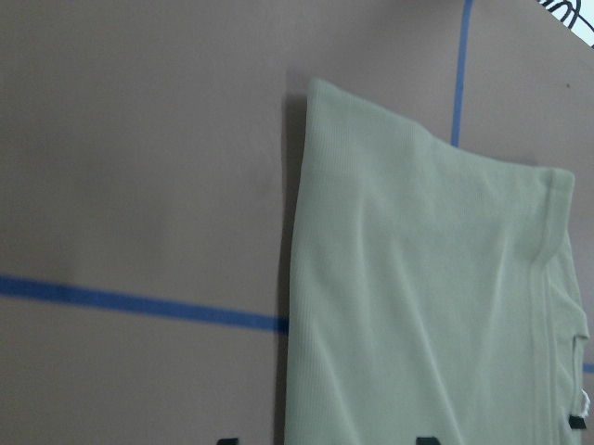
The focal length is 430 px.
Checking: how far is point [439, 164] from my camera right now? Tell me briefly.

The z-distance from the camera to point [439, 164] is 370 mm.

Checking: how far is point [164, 311] from my camera right now? Tell me briefly.

The z-distance from the camera to point [164, 311] is 236 mm.

Checking: how far is point [320, 357] from my camera right now? Tell me briefly.

The z-distance from the camera to point [320, 357] is 286 mm.

Checking: how far is point [80, 141] from my camera right now? Tell me briefly.

The z-distance from the camera to point [80, 141] is 225 mm.

Checking: how far is point [471, 262] from my camera right now? Tell me briefly.

The z-distance from the camera to point [471, 262] is 376 mm.

